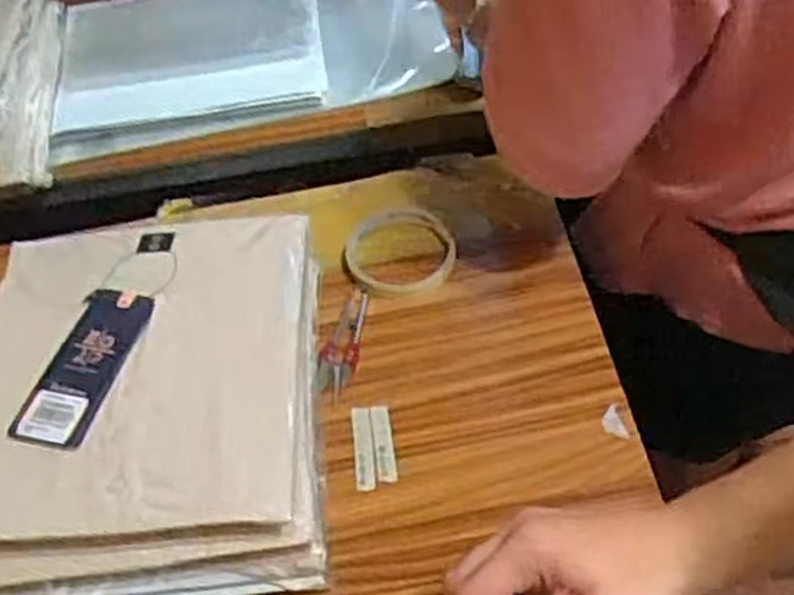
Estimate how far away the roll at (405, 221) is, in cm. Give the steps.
Endpoints: (343, 252), (457, 252)
True size ≈ 9.0 cm
Size in pixels = 457 − 343 = 114 px
Focal length ≈ 930 px
Depth = focal length × true size / size in pixels = 930 × 9.0 / 114 = 73.4 cm
